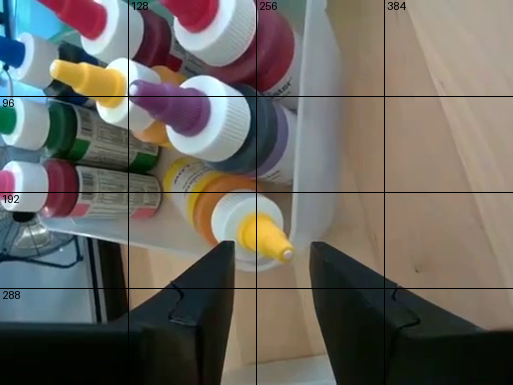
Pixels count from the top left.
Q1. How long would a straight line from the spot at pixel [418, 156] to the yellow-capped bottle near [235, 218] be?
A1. 9.6 centimetres

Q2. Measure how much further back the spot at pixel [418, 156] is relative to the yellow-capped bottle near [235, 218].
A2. 3.4 centimetres

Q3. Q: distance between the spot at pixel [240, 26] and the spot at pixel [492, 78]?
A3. 11.6 centimetres

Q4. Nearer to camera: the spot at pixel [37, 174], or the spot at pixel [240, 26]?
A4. the spot at pixel [240, 26]

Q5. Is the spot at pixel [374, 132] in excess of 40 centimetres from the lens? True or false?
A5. false

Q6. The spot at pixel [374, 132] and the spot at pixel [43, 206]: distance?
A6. 18.6 centimetres

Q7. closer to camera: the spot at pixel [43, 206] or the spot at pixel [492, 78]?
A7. the spot at pixel [492, 78]

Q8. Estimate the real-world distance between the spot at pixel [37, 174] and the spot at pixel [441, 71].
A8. 21.2 centimetres

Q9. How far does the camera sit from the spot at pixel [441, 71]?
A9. 16.7 centimetres

